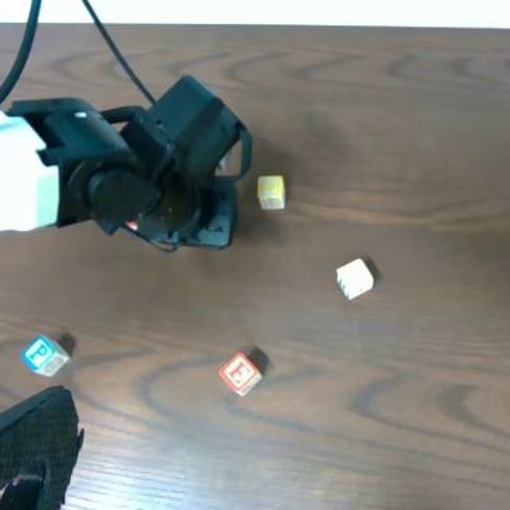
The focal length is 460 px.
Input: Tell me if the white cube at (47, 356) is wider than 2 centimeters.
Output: yes
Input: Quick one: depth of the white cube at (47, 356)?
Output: 500 millimeters
